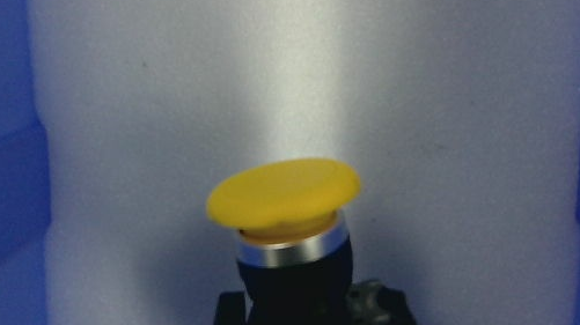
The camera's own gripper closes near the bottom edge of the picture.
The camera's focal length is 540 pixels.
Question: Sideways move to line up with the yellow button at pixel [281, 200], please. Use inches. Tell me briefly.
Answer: Roughly 0.3 in to the left.

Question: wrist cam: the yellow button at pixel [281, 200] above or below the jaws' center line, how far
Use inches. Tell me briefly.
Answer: 1.6 in up in the wrist view.

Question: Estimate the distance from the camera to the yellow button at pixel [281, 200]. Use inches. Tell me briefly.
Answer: 5.5 in or so.

